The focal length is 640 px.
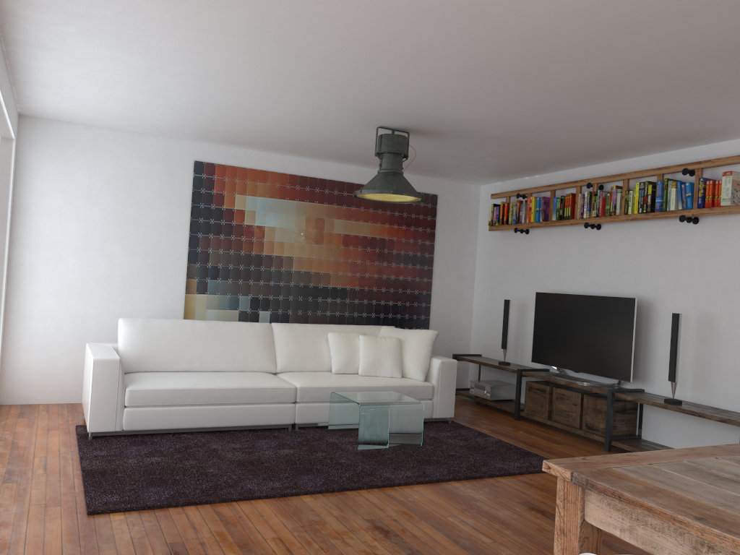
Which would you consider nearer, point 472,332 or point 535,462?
point 535,462

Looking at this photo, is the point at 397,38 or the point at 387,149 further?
the point at 387,149

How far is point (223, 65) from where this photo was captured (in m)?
3.87

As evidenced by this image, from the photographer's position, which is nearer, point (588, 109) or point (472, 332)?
point (588, 109)

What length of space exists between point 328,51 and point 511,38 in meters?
0.99

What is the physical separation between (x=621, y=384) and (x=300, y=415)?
2.81 metres

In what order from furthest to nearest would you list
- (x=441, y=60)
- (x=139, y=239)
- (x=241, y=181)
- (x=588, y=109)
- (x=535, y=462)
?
(x=241, y=181) > (x=139, y=239) > (x=535, y=462) > (x=588, y=109) > (x=441, y=60)

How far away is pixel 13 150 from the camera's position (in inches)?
210

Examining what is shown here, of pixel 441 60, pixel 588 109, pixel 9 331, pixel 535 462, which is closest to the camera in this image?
pixel 441 60

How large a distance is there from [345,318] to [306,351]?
45.8 inches

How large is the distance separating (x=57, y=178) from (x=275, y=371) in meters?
2.57

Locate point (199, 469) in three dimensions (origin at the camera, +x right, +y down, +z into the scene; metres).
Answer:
(-1.07, 1.20, 4.00)

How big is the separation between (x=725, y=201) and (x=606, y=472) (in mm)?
3507

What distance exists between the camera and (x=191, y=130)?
18.7 feet

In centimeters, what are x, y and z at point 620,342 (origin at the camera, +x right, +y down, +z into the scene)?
(212, 55, 542)

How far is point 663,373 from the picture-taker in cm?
525

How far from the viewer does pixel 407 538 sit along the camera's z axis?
3170 millimetres

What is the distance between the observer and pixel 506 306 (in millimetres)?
6717

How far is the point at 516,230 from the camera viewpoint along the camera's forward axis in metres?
6.79

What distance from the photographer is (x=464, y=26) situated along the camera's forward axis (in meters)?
3.07

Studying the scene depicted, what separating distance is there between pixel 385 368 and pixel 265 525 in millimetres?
2662

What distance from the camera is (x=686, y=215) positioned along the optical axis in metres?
4.97

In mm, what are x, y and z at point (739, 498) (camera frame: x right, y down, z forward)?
(999, 596, 1732)
